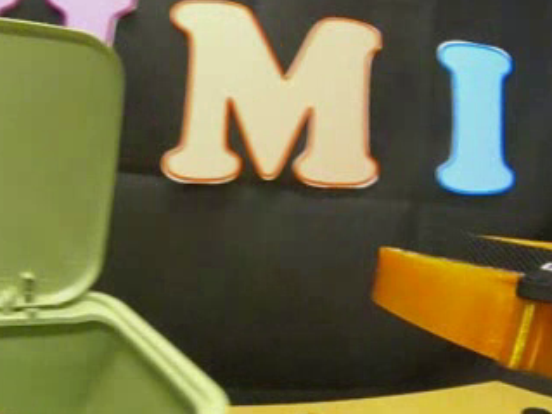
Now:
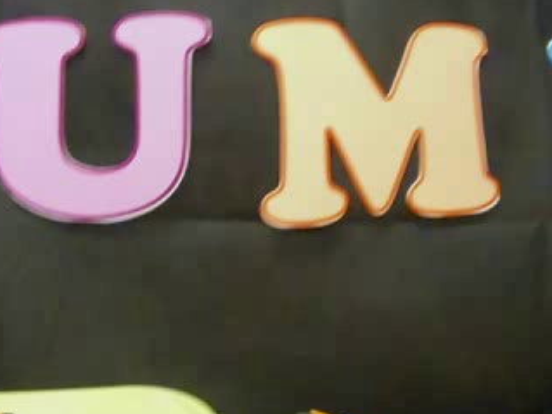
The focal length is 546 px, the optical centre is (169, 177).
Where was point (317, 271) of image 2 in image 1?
[207, 224]
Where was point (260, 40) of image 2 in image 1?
[178, 15]
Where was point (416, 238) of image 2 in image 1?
[299, 204]
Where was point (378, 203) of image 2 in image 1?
[267, 169]
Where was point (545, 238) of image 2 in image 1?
[417, 217]
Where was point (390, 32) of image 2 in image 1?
[296, 20]
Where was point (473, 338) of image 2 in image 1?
[344, 300]
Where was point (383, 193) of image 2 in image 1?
[272, 161]
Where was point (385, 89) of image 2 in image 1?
[284, 70]
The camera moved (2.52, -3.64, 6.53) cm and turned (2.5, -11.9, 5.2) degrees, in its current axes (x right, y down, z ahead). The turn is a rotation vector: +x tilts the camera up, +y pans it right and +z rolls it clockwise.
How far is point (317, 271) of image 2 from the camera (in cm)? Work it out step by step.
Same point in image 1: (207, 224)
Lens distortion: too large to triangulate
Depth by eye ≈ 65.2 cm
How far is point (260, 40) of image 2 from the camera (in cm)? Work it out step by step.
Same point in image 1: (178, 15)
Lens distortion: too large to triangulate
Depth by eye ≈ 65.8 cm
